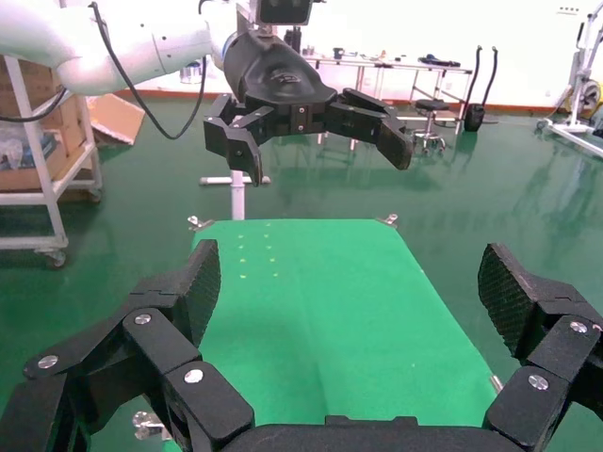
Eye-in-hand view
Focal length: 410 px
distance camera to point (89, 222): 3.09 m.
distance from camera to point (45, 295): 2.40 m.
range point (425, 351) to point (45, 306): 2.21 m.
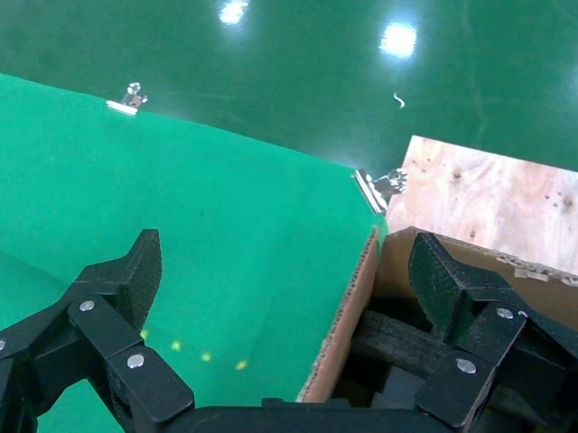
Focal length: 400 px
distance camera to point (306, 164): 0.60 m.
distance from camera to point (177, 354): 0.54 m.
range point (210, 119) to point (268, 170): 0.17 m.
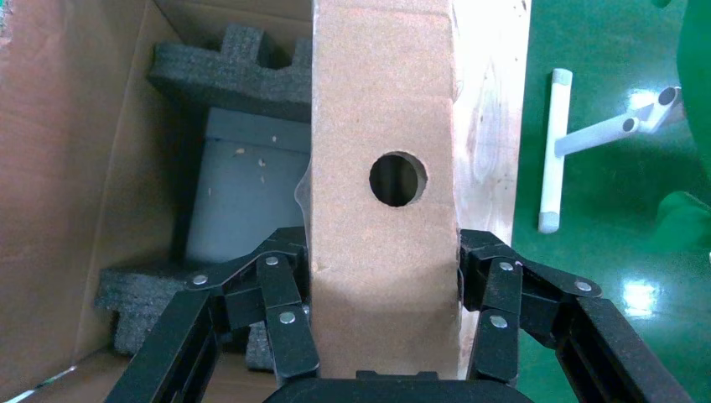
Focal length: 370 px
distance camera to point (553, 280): 0.11 m.
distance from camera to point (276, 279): 0.11 m.
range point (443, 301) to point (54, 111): 0.35 m.
